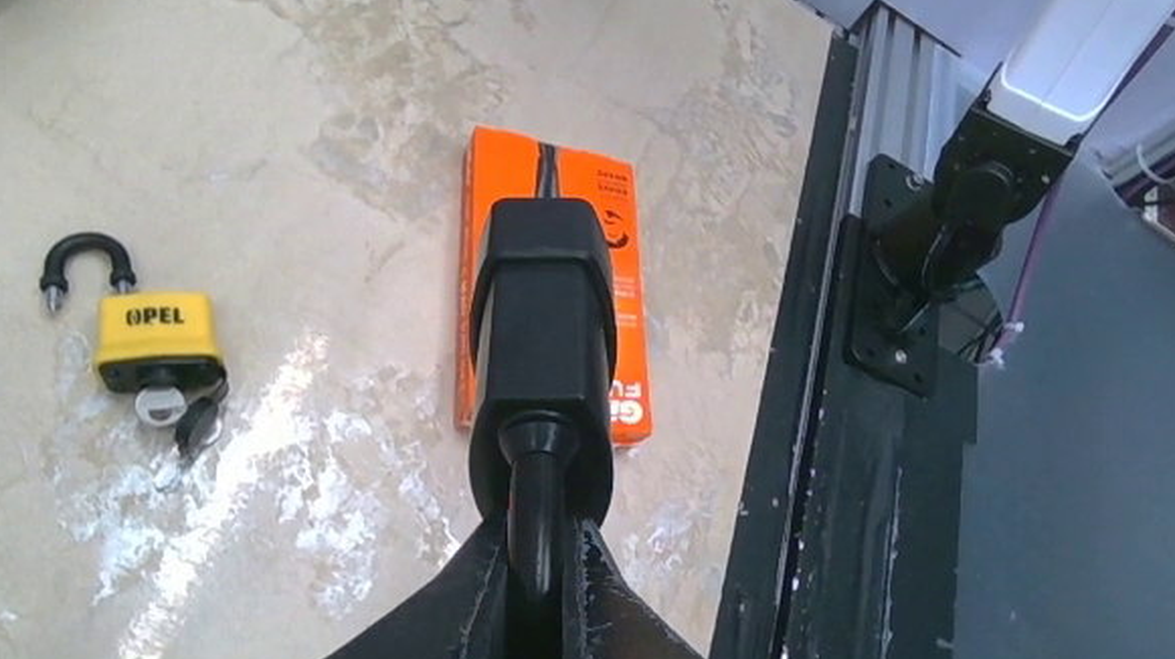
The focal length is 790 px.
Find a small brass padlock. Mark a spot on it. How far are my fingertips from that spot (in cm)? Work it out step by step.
Where the fingertips would meet: pixel (541, 533), depth ≈ 14.8 cm
Small brass padlock: pixel (156, 346), depth ≈ 32.2 cm
Forward = object depth − fingertip depth = 32.2 − 14.8 = 17.4 cm
Right of the fingertips ≈ -16.8 cm
Down from the fingertips ≈ -4.7 cm
Total distance = √(forward² + right² + down²) = √(17.4² + (-16.8)² + (-4.7)²) = 24.6 cm
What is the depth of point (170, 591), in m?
0.32
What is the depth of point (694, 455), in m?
0.45
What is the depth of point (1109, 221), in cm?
71.4
